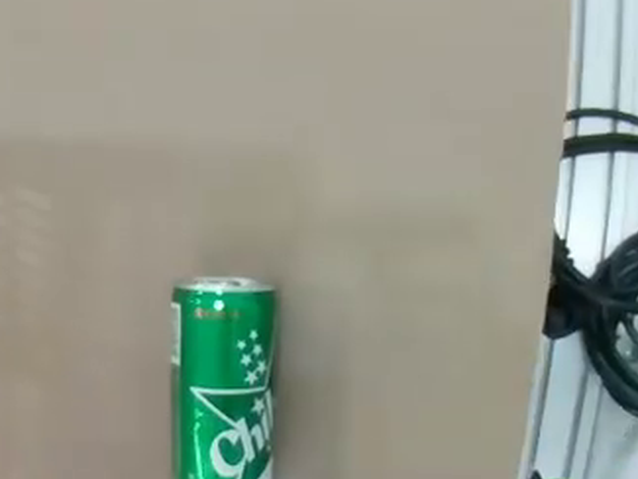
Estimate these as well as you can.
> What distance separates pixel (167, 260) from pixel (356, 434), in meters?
It comes to 0.139 meters.
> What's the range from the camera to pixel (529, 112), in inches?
About 14.3 inches from the camera.
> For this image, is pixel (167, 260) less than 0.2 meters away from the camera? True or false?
false
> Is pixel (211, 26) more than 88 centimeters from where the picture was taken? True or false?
false
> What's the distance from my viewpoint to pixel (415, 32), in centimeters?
It's 36.7 centimeters away.
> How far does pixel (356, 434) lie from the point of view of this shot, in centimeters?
The depth is 37.3 centimeters.
